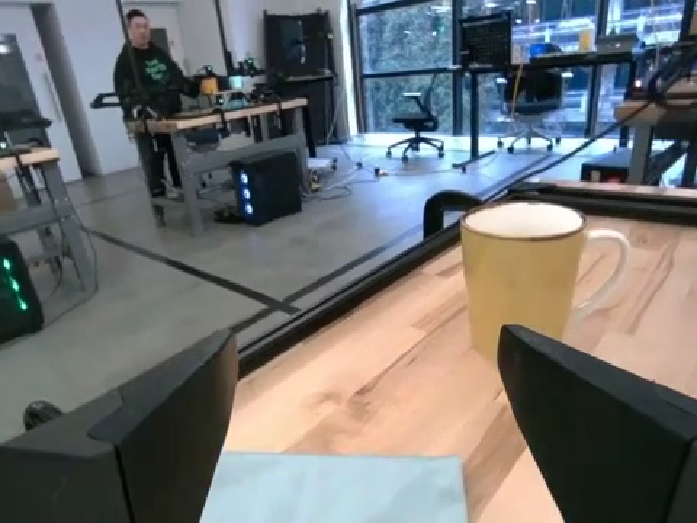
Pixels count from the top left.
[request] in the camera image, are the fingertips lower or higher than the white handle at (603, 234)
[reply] lower
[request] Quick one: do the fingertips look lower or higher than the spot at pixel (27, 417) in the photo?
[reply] higher
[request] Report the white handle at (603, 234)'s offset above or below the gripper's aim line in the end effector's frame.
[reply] down: 49 mm
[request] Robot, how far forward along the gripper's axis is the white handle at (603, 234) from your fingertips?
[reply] 264 mm
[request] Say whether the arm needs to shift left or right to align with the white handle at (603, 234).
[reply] right
